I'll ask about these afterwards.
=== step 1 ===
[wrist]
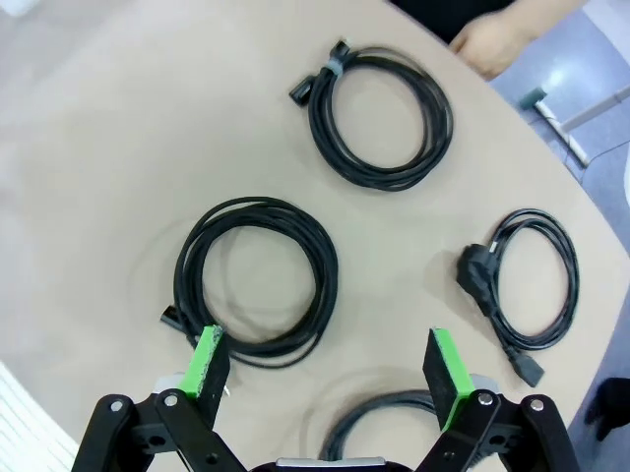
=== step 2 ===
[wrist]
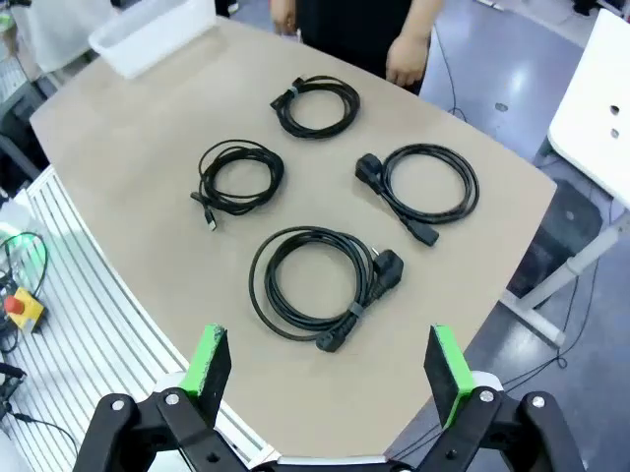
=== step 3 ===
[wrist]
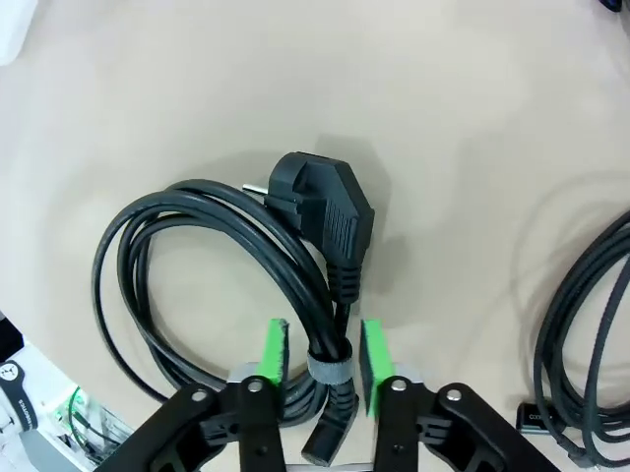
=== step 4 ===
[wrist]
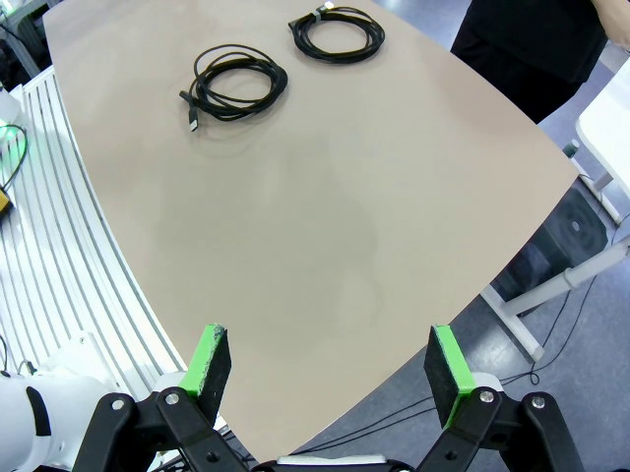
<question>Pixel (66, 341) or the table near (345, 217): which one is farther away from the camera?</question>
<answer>pixel (66, 341)</answer>
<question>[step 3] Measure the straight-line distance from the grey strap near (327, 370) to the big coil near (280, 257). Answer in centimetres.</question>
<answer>5.3</answer>
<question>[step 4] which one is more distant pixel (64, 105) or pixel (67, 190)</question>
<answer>pixel (67, 190)</answer>
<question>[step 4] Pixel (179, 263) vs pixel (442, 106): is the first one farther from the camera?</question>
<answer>Nope</answer>
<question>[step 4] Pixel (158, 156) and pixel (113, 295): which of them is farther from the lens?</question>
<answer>pixel (113, 295)</answer>
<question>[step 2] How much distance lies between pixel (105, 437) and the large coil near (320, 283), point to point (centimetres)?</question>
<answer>40.8</answer>
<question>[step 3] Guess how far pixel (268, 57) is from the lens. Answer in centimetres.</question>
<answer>15.0</answer>
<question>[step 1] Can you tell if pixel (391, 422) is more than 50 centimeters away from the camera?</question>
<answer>Nope</answer>
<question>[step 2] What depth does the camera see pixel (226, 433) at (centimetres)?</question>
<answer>52.1</answer>
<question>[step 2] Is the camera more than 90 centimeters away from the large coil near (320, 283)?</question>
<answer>Nope</answer>
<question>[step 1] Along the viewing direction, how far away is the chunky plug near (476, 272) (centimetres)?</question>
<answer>30.5</answer>
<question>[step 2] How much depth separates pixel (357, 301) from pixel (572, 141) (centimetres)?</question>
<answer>12.5</answer>
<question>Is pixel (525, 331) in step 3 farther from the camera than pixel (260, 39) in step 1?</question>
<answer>Nope</answer>
